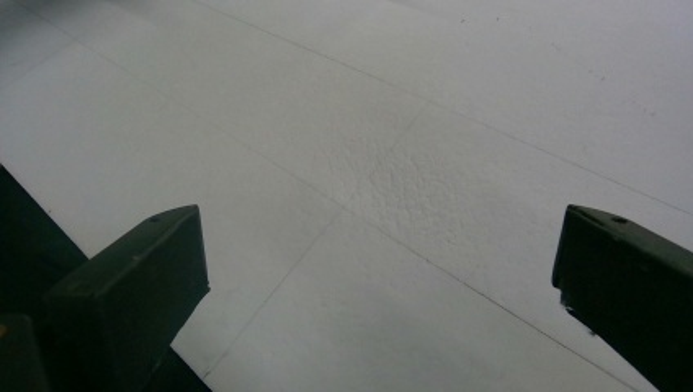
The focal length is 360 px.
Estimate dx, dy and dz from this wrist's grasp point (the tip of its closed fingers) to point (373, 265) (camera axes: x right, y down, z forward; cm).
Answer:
(0.5, 3.0, 7.2)

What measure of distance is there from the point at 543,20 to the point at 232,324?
289 mm

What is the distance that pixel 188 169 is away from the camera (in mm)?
229

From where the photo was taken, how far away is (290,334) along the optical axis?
0.567 feet

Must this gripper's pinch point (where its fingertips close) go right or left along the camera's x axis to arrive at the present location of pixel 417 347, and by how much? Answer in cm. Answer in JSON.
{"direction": "right", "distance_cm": 2.4}

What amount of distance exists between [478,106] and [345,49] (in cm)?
10.7

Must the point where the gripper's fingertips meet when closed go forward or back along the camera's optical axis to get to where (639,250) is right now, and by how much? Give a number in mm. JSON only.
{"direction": "back", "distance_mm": 47}

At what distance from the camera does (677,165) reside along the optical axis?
19.0 cm

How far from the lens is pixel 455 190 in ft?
0.653

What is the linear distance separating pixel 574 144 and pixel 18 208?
0.347 m

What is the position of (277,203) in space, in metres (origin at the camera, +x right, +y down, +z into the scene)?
(-0.040, 0.005, 0.209)

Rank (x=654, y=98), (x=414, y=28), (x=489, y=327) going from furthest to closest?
(x=414, y=28)
(x=654, y=98)
(x=489, y=327)

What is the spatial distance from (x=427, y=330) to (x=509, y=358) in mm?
36

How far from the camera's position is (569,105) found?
0.217m

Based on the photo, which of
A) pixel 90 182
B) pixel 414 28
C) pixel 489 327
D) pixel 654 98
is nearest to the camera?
pixel 489 327

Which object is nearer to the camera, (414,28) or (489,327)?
(489,327)

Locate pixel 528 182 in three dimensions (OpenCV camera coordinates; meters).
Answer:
(0.101, -0.007, 0.196)

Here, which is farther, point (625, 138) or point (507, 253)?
point (625, 138)

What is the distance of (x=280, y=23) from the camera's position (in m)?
0.290

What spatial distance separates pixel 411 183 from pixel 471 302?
72 millimetres

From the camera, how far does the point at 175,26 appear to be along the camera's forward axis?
12.07 inches

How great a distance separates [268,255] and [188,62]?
7.21 inches

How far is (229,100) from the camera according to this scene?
25.5 cm

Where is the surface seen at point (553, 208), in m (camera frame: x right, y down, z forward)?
(0.110, 0.007, 0.187)

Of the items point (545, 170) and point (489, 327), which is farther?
point (545, 170)

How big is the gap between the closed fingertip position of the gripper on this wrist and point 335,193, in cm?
9.6

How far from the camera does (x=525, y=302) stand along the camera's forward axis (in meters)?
0.166
